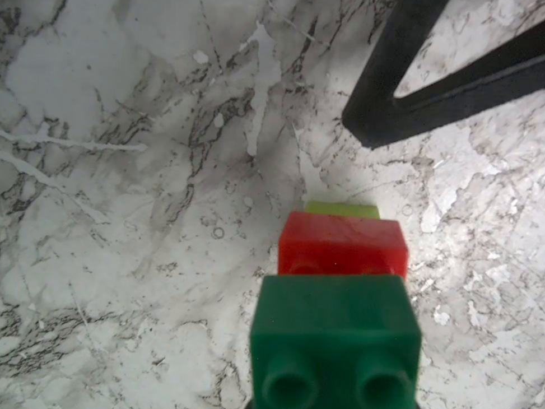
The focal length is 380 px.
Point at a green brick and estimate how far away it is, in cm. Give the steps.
Location: (334, 330)
Edge pixels: (253, 403), (414, 403)
Size in pixels = 414 - 253 = 161 px
Real size ≈ 2.9 cm
Depth = focal length × real size / size in pixels = 380 × 2.9 / 161 = 6.8 cm
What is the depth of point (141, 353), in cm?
19.0
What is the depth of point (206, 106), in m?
0.148
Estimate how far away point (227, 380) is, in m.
0.195
